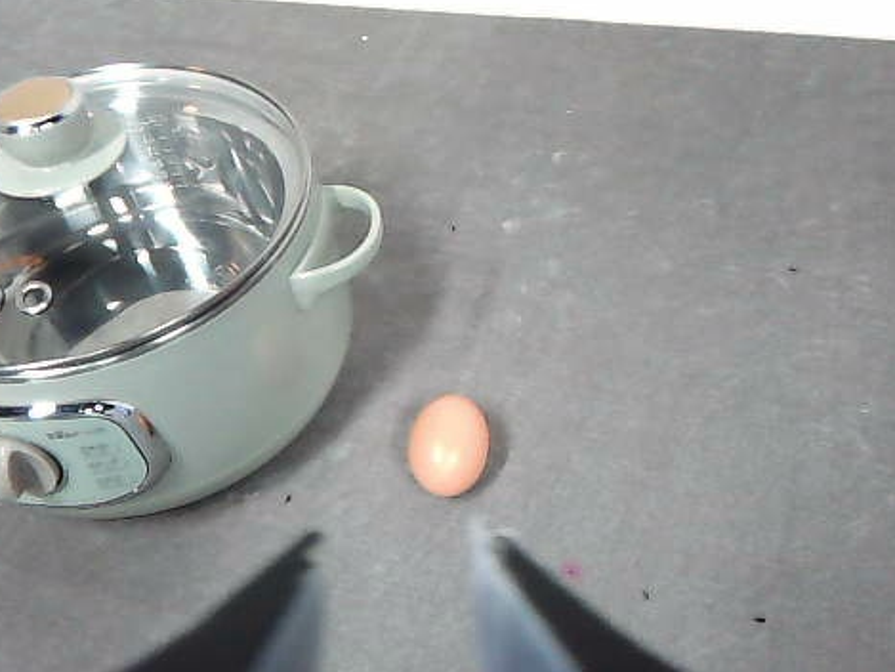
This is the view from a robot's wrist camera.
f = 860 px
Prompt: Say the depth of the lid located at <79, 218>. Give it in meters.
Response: About 0.505 m

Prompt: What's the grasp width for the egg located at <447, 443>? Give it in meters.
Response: About 0.041 m

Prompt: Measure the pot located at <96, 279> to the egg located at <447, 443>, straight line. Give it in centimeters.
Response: About 24.9 cm

